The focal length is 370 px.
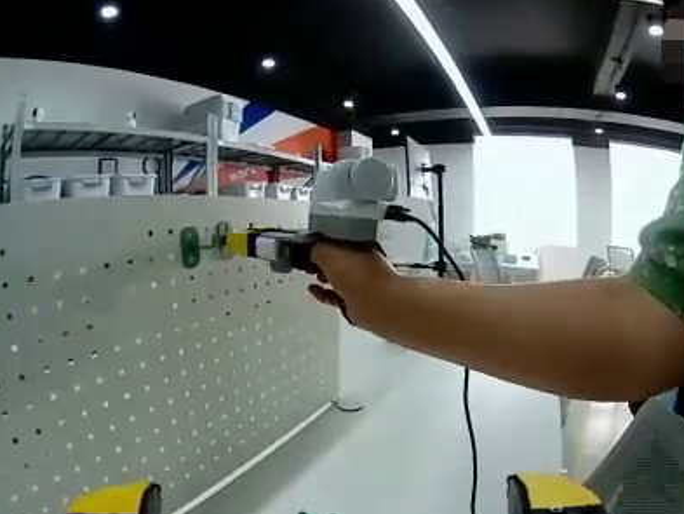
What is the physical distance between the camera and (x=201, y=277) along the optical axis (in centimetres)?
38.8

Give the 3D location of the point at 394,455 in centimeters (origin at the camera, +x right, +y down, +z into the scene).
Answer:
(8.0, 29.0, 48.2)

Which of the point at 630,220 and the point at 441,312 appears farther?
the point at 630,220

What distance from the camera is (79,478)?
9.14 inches

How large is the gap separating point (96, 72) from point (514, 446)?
3333mm

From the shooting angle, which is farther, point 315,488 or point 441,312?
point 315,488

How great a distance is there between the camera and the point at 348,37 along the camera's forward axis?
320.4 cm

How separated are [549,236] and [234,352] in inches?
225.34

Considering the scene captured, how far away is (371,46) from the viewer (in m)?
3.39

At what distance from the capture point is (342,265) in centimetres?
33.3

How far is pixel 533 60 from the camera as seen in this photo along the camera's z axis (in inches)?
128.65

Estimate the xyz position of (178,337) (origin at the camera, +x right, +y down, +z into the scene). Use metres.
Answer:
(-0.175, 0.082, 0.358)

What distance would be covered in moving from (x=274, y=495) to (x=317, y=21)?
349.6cm

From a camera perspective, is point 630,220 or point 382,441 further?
point 630,220

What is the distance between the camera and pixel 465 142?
5663 millimetres

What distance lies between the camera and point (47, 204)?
232 millimetres

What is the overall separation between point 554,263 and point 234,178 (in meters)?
4.64
